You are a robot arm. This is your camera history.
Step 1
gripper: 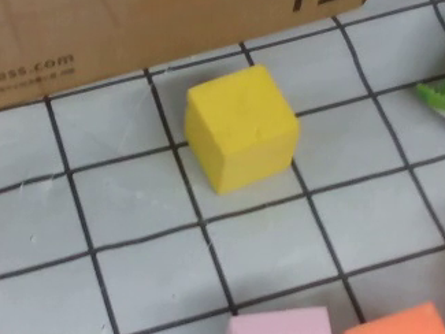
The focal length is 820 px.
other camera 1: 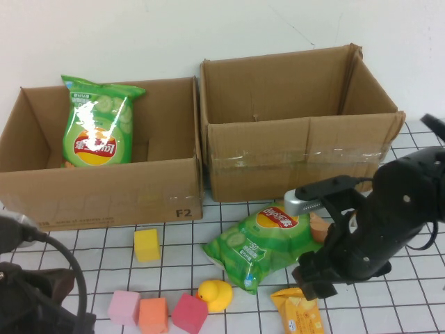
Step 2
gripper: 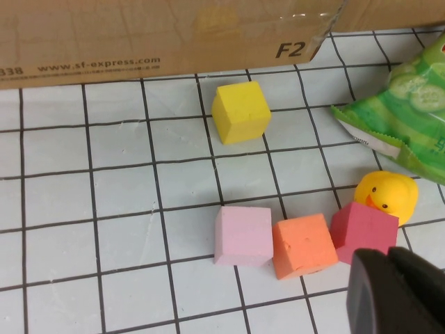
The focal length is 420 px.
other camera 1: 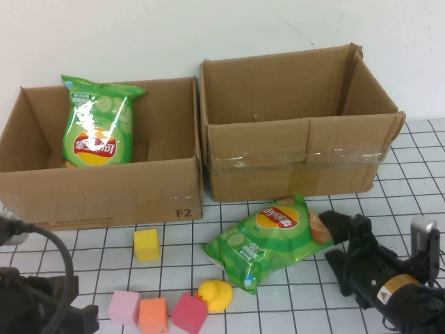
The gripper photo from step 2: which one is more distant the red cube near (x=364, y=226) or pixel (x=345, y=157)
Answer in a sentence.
Pixel (x=345, y=157), it's more distant.
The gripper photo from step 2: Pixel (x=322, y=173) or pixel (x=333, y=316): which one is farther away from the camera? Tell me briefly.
Looks like pixel (x=322, y=173).
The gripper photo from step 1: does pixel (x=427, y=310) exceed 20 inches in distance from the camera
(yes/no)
No
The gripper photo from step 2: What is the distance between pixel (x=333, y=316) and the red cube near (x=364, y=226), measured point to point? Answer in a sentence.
That's roughly 3 inches.
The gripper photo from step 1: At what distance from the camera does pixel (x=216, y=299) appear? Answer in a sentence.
It's about 14 inches away.
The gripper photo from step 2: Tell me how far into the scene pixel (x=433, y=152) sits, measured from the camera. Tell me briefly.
Around 14 inches.
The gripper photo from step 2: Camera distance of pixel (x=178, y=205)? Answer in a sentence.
It's 13 inches away.
